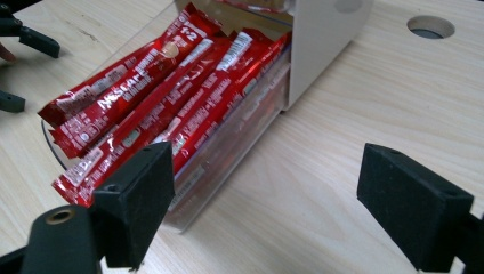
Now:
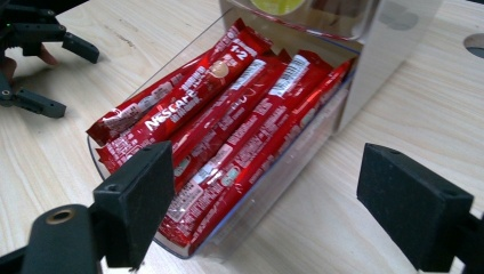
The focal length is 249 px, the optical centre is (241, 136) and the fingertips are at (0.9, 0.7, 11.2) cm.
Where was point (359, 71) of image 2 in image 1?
[294, 42]
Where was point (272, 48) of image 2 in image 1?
[222, 30]
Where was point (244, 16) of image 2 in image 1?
[197, 1]
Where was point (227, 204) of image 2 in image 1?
[175, 169]
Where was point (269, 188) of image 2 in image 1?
[220, 157]
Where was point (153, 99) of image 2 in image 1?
[107, 82]
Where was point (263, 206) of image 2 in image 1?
[216, 175]
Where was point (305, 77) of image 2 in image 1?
[248, 51]
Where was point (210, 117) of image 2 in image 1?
[159, 91]
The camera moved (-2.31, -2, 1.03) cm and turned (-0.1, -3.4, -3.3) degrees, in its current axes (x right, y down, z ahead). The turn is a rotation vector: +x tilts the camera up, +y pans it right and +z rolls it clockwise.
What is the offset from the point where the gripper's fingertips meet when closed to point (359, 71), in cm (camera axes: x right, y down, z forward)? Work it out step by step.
Match in image 1: (294, 42)
Lens distortion: small
Without the rotation = (294, 42) rotated by (0.1, 3.4, 3.3) degrees = (315, 44)
Parallax in x = 315 - 359 = -44 px
Pixels from centre = 315 - 241 = 74 px
Depth = (focal length * move right - pixels from centre * move ahead) / parallax = (249 * (-2.31) - 74 * 1.03) / (-44) = (-575.19 - 76.22) / (-44) = -651.41 / (-44) = 14.8 cm
Right of the camera = (x - centre x) * depth / focal length = (359 - 241) * 14.8 / 249 = 7.0 cm
Down from the camera = (y - centre y) * depth / focal length = (71 - 136) * 14.8 / 249 = -3.9 cm
Offset = (right, down, depth) - fingertips = (7.0, -3.9, 14.8) - (0.9, 0.7, 11.2) = (6.1, -4.6, 3.6) cm
If I closed now, would that point be between the fingertips? no
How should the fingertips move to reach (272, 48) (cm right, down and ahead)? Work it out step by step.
Match in image 1: (222, 30)
Lens distortion: small
Without the rotation = (222, 30) rotated by (0.1, 3.4, 3.3) degrees = (243, 29)
Parallax in x = 243 - 272 = -29 px
Pixels from centre = 243 - 241 = 2 px
Depth = (focal length * move right - pixels from centre * move ahead) / parallax = (249 * (-2.31) - 2 * 1.03) / (-29) = (-575.19 - 2.06) / (-29) = -577.25 / (-29) = 19.9 cm
Right of the camera = (x - centre x) * depth / focal length = (272 - 241) * 19.9 / 249 = 2.5 cm
Down from the camera = (y - centre y) * depth / focal length = (48 - 136) * 19.9 / 249 = -7.0 cm
Offset = (right, down, depth) - fingertips = (2.5, -7.0, 19.9) - (0.9, 0.7, 11.2) = (1.6, -7.7, 8.7) cm
If I closed now, would that point be between the fingertips? no
